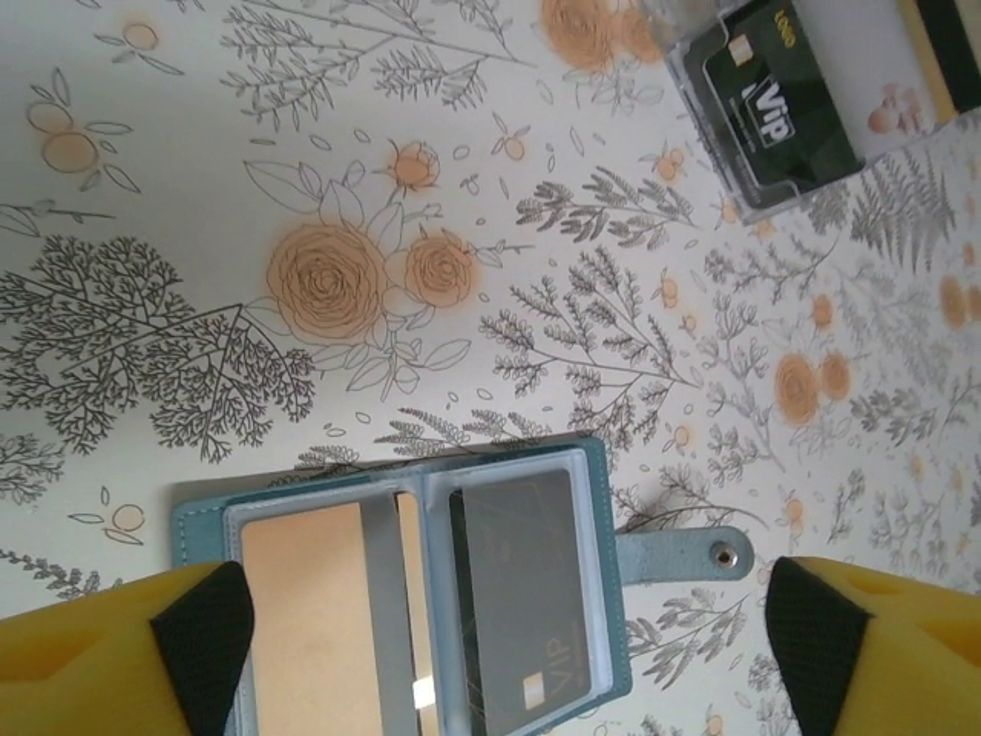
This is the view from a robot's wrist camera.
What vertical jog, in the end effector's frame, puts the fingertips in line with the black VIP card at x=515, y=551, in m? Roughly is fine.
down by 0.08
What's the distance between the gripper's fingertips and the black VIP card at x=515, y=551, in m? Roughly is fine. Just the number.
0.12
